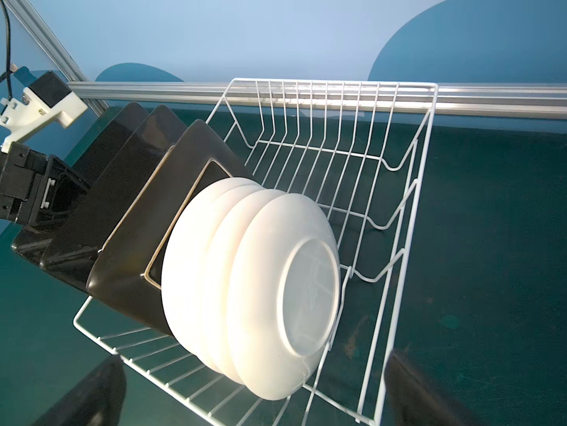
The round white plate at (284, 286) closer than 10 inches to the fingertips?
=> Yep.
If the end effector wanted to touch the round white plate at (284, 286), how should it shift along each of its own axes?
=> Right: 1.4 inches; down: 2.9 inches; forward: 4.9 inches.
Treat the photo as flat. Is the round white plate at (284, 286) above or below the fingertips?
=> Above.
